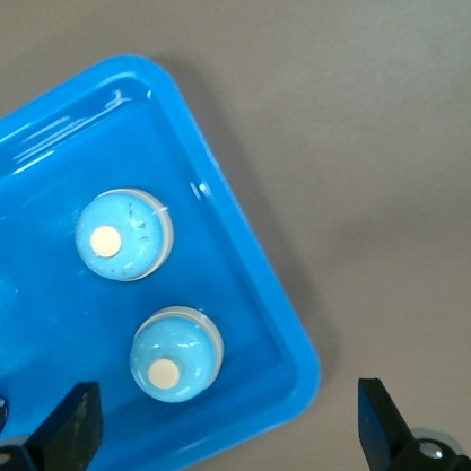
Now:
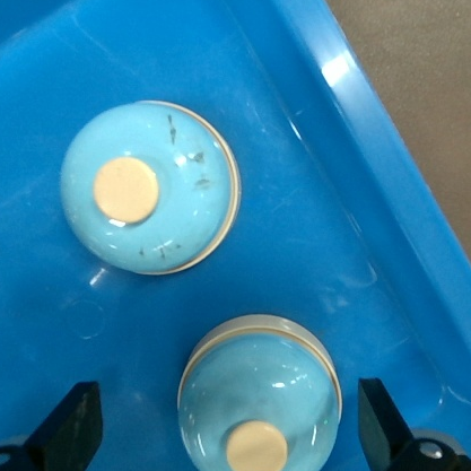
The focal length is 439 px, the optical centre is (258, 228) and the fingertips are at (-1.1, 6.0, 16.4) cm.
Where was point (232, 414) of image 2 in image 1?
[154, 355]
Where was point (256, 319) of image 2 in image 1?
[178, 308]
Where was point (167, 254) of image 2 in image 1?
[126, 272]
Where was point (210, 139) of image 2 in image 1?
[151, 213]
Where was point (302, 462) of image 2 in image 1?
[190, 384]
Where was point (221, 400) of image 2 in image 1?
[150, 348]
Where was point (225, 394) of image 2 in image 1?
[152, 346]
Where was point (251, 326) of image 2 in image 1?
[172, 312]
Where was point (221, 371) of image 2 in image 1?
[152, 334]
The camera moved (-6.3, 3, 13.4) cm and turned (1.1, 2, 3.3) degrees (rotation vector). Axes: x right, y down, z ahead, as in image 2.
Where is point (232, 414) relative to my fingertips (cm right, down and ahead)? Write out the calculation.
Same point in image 1: (154, 355)
Lens distortion: small
With the camera's turn undone = (154, 355) rotated by (-1.1, -2, -3.3) degrees = (145, 372)
Shift in x = 145 - 232 = -87 px
Pixels from centre = 145 - 258 = -113 px
Depth = (focal length × move right - pixels from centre × move ahead) / shift = (439 × (-6.3) - (-113) × 13.4) / (-87) = (-2765.7 - (-1514.2)) / (-87) = -1251.5 / (-87) = 14.4 cm
Right of the camera = (x - centre x) × depth / focal length = (232 - 258) × 14.4 / 439 = -0.9 cm
Down from the camera = (y - centre y) × depth / focal length = (414 - 228) × 14.4 / 439 = 6.1 cm
From the fingertips = (right, down, depth) - fingertips = (-0.9, 6.1, 14.4) - (-1.1, 6.0, 16.4) = (0.2, 0.1, -2.0) cm
Between the fingers? yes
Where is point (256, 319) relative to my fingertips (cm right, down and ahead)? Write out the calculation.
Same point in image 1: (178, 308)
Lens distortion: small
With the camera's turn undone = (178, 308) rotated by (-1.1, -2, -3.3) degrees = (167, 322)
Shift in x = 167 - 256 = -89 px
Pixels from centre = 167 - 258 = -91 px
Depth = (focal length × move right - pixels from centre × move ahead) / shift = (439 × (-6.3) - (-91) × 13.4) / (-89) = (-2765.7 - (-1219.4)) / (-89) = -1546.3 / (-89) = 17.4 cm
Right of the camera = (x - centre x) × depth / focal length = (256 - 258) × 17.4 / 439 = -0.1 cm
Down from the camera = (y - centre y) × depth / focal length = (319 - 228) × 17.4 / 439 = 3.6 cm
From the fingertips = (right, down, depth) - fingertips = (-0.1, 3.6, 17.4) - (-1.1, 6.0, 16.4) = (1.0, -2.4, 1.0) cm
Between the fingers? no
